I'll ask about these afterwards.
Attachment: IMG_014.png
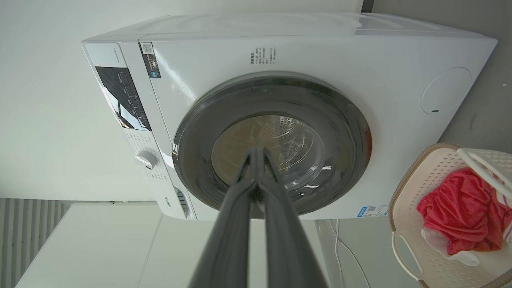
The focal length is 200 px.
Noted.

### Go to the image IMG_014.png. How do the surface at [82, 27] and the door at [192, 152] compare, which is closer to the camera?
door at [192, 152]

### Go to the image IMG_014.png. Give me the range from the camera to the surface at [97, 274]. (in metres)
1.16

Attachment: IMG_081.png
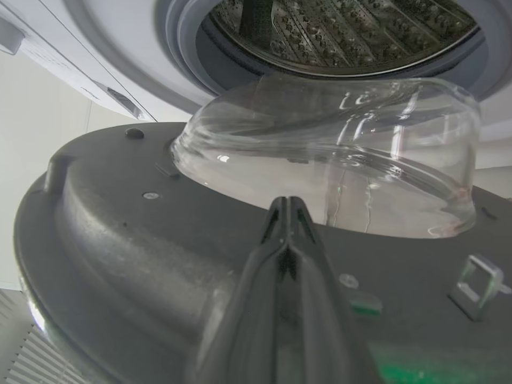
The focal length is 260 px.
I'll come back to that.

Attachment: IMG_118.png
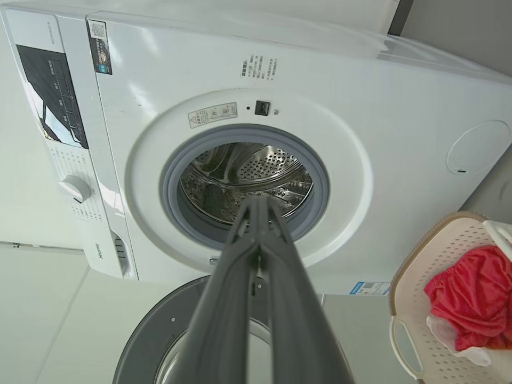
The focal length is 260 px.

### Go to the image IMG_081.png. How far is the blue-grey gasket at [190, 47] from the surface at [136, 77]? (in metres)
0.11

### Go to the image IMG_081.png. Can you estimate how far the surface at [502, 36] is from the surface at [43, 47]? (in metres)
0.46

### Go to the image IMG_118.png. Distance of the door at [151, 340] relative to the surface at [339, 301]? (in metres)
0.85

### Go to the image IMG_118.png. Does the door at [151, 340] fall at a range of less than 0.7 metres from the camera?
yes

